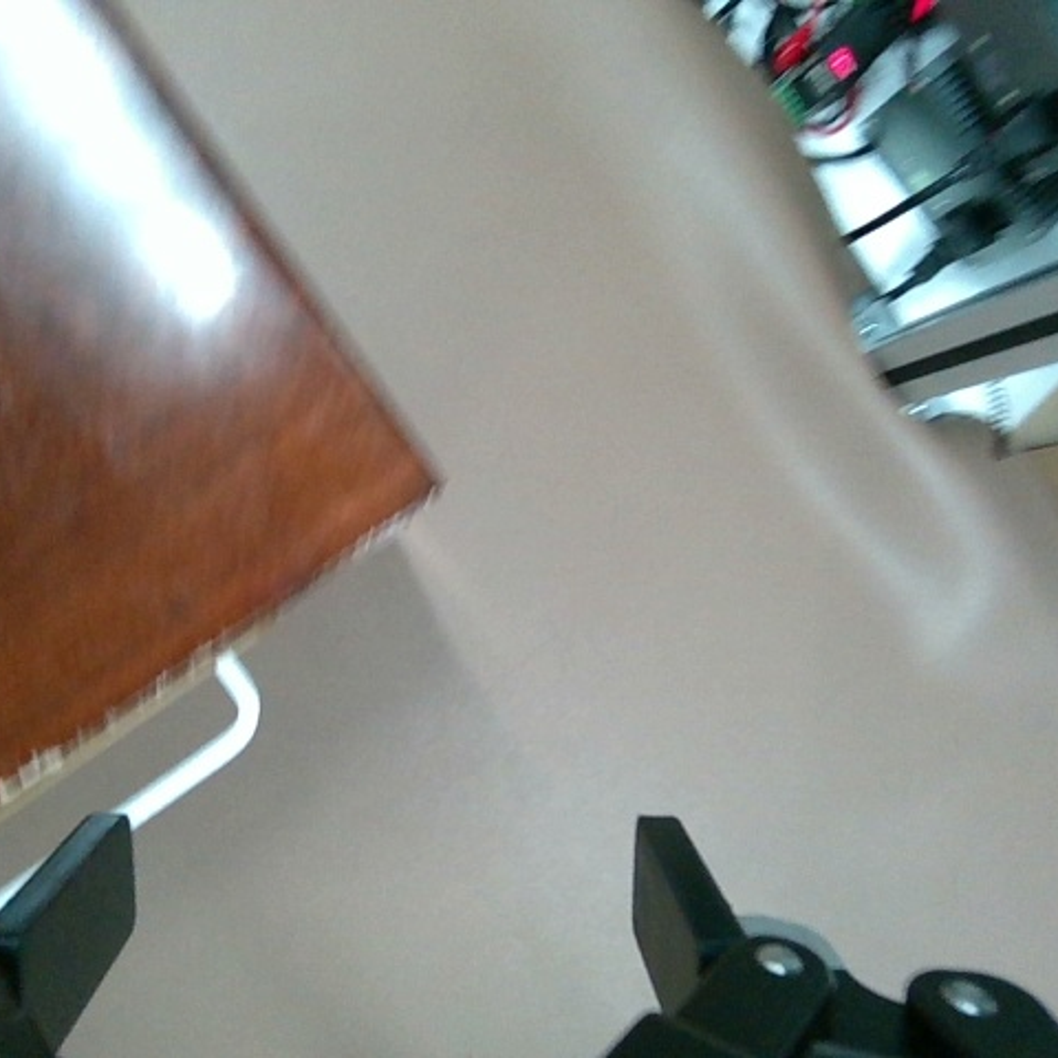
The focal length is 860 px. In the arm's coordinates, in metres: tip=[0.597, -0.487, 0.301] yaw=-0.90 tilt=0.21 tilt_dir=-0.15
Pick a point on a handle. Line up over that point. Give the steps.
Handle: pixel (199, 763)
Spot straight below the gripper: (332, 684)
Error right in the image ≈ -0.072 m
Error up in the image ≈ -0.041 m
Image right, in the arm's axes = (cos(yaw), sin(yaw)) = (cos(-0.90), sin(-0.90)) = (0.622, -0.783)
Image up, in the arm's axes = (-sin(yaw), cos(yaw)) = (0.783, 0.622)
Move = error right × image right + error up × image up = -0.072 × (0.622, -0.783) + (-0.041) × (0.783, 0.622) = (-0.077, 0.031) m
Goal = tip + move = (0.597, -0.487) + (-0.077, 0.031) = (0.520, -0.456) m
Distance to move = √((-0.077)² + 0.031²) = 0.083 m
Lined up before the move (within 0.02 m)? 0.083 ≥ 0.02, so no
